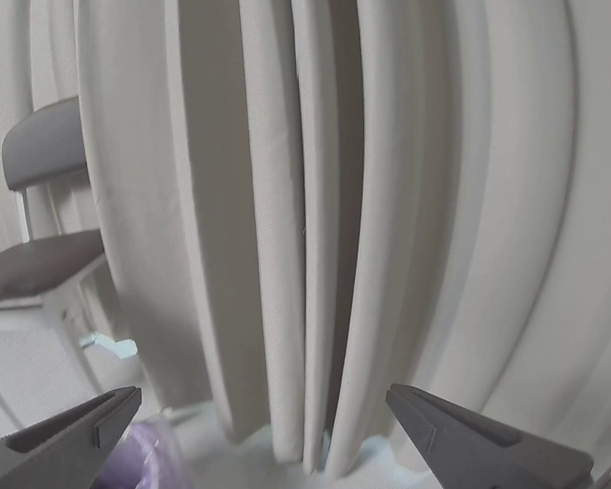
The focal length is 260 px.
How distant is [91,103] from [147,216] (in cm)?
21.3

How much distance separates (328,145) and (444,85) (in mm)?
168

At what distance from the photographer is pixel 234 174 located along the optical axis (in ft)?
1.06

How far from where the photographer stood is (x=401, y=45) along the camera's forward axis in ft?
0.63

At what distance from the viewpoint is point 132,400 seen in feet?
0.23

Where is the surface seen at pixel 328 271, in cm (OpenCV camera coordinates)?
(2.3, 2.6, 26.0)

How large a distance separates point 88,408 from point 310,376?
0.984ft

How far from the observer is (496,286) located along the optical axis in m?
0.28

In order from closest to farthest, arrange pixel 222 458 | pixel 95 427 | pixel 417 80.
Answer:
pixel 95 427 → pixel 417 80 → pixel 222 458

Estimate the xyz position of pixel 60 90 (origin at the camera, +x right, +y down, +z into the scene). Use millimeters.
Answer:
(-643, -446, 461)

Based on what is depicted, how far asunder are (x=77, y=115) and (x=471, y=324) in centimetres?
89.9

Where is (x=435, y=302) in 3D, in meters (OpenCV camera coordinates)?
(0.181, 0.077, 0.344)

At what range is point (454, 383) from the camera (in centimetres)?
32.4

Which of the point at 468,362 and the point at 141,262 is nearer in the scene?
the point at 468,362

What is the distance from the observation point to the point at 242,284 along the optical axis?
367 mm

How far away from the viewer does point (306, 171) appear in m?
0.23

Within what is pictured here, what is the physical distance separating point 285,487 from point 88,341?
0.83m

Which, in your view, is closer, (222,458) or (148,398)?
(222,458)

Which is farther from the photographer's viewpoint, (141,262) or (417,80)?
(141,262)

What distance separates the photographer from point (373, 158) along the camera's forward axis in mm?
215

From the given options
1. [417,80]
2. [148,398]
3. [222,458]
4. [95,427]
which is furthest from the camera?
[148,398]

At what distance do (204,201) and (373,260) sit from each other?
0.21 meters

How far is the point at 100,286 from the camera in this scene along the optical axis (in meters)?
0.65
